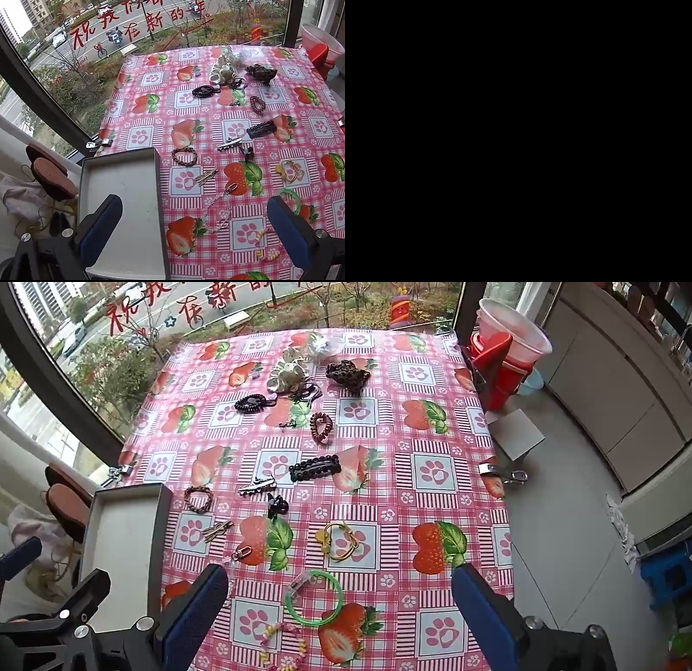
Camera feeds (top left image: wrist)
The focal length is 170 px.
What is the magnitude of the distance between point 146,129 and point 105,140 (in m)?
0.13

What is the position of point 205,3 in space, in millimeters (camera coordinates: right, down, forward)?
(139, -691, 657)

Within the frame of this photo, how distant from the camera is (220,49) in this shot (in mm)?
608

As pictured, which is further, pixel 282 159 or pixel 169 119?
pixel 169 119

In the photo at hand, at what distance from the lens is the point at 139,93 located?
1.838ft

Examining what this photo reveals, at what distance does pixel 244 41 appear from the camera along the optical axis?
94.1cm

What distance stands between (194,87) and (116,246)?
0.48 metres

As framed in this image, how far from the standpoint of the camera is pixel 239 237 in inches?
11.22

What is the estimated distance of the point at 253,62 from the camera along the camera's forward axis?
53.0 centimetres

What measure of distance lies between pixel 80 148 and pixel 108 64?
49.5 cm

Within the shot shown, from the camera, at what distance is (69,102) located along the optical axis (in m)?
0.76

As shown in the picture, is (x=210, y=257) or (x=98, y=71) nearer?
(x=210, y=257)

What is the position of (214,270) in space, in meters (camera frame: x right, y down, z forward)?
(0.075, 0.258, 0.261)

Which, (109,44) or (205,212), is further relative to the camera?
(109,44)

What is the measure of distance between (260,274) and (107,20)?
94.0 cm

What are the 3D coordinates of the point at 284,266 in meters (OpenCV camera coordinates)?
(0.216, 0.256, 0.222)

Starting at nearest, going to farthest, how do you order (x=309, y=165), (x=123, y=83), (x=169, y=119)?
(x=309, y=165) → (x=169, y=119) → (x=123, y=83)

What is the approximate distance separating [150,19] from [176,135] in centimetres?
57.8

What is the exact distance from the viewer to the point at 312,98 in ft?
1.32

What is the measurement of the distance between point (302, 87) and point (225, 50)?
332mm

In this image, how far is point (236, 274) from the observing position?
9.63 inches

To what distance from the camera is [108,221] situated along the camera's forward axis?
89 mm

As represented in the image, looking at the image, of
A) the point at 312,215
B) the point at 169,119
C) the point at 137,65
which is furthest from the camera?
the point at 137,65
